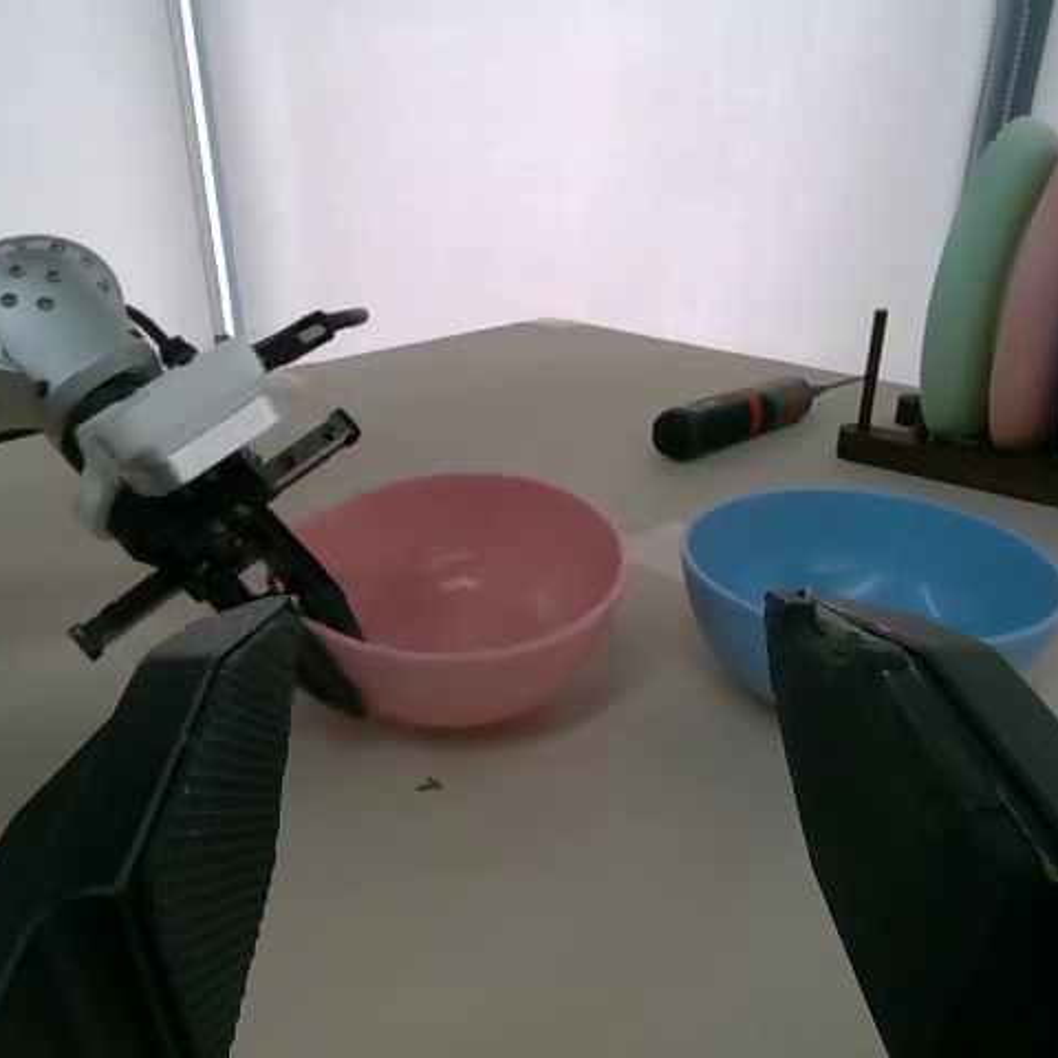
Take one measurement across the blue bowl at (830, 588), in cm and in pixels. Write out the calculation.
True size ~ 13.2 cm
Opposite edges: (692, 604), (1054, 564)
Size in pixels = sqrt((1054 - 692)**2 + (604 - 564)**2) = 364 px
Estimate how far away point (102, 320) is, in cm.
30.9
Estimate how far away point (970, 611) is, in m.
0.345
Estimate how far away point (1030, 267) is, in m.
0.453
